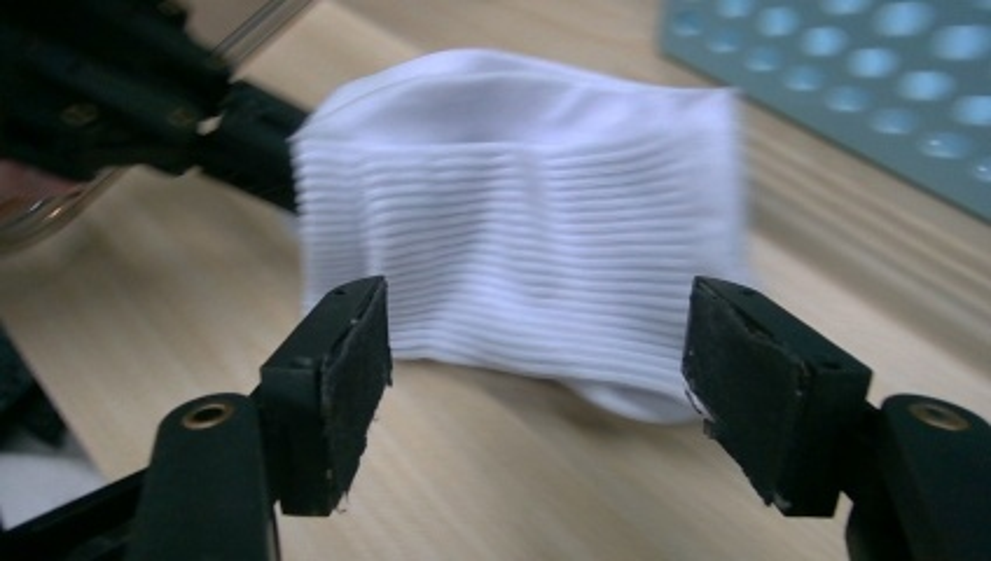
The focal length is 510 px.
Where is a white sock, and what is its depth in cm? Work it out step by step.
Position in the image: (515, 234)
Opposite edges: (298, 191), (746, 265)
Apparent span = sqrt((746 - 298)**2 + (265 - 191)**2) = 454 px
Actual span ~ 14.2 cm
Depth = focal length * actual span / apparent span = 510 * 14.2 / 454 = 16.0 cm
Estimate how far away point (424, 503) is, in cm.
15.9
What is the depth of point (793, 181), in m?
0.182
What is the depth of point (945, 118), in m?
0.142
